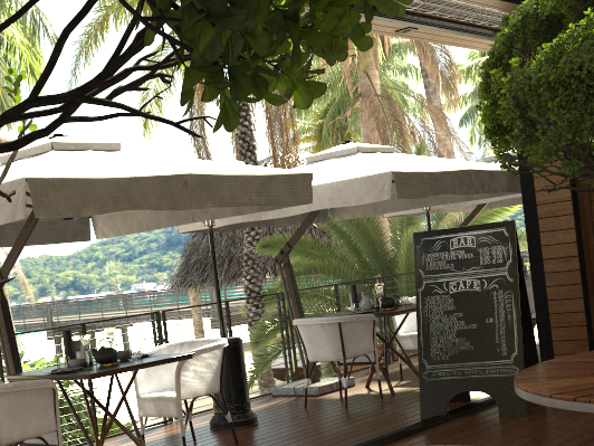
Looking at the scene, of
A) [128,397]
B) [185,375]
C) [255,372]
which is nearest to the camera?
[185,375]

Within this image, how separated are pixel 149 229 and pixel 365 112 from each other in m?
12.4

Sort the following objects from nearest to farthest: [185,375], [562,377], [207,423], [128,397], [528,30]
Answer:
[528,30], [562,377], [185,375], [207,423], [128,397]

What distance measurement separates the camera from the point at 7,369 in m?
7.13

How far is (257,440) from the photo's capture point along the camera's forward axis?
285 inches

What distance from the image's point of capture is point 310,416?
319 inches

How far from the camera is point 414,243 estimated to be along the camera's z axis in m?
7.74

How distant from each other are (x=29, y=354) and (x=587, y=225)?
177 ft

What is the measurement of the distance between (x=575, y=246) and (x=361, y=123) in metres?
11.6

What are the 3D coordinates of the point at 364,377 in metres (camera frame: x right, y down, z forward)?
(0.70, 1.60, 10.31)

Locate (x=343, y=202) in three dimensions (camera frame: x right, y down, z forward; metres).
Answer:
(0.36, -0.15, 7.89)

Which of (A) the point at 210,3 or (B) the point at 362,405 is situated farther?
(B) the point at 362,405

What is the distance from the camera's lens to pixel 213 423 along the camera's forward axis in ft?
26.1

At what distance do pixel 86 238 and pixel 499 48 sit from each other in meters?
4.47

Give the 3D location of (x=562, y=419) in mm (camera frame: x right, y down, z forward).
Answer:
(1793, 1338, 6827)

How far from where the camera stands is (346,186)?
7.86 metres

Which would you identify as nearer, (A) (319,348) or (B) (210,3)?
(B) (210,3)

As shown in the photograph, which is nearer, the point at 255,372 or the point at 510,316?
the point at 510,316

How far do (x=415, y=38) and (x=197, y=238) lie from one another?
62.5ft

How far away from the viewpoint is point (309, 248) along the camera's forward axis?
1607 centimetres

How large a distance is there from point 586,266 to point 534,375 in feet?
11.3

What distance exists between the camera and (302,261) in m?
15.9

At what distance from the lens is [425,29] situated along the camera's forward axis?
805 cm
